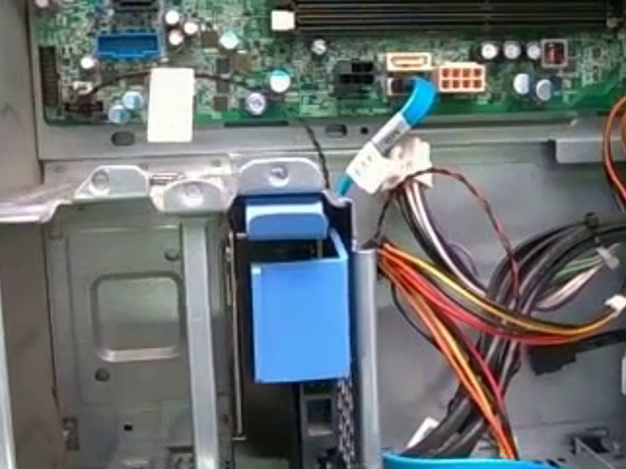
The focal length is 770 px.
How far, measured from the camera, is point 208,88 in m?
0.293

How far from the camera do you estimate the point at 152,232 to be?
0.312m

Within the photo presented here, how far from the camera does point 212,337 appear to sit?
0.560 ft

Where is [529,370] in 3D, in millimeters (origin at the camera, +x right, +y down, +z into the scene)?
(97, 61, 342)

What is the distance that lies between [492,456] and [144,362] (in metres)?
0.143

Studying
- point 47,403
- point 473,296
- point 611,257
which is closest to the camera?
point 473,296

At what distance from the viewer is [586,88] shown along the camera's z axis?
31.3 centimetres

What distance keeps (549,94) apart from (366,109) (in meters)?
0.074

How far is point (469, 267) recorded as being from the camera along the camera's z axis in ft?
0.966

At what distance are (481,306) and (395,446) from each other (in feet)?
0.351

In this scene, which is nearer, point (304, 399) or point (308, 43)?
point (304, 399)

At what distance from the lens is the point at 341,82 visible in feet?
0.950

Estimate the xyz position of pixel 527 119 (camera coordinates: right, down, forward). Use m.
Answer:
(0.091, -0.048, 0.322)

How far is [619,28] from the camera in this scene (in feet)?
1.018

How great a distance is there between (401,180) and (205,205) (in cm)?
15.5

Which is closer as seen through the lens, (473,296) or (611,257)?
(473,296)

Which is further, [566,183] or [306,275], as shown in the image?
[566,183]

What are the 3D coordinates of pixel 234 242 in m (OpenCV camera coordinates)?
(-0.017, 0.002, 0.165)

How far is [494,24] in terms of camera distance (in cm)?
30.0

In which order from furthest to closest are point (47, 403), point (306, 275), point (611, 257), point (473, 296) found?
point (611, 257)
point (47, 403)
point (473, 296)
point (306, 275)

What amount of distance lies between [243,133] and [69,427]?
0.457ft

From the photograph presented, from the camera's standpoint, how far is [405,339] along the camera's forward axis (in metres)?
0.330

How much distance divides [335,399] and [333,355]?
0.013 meters
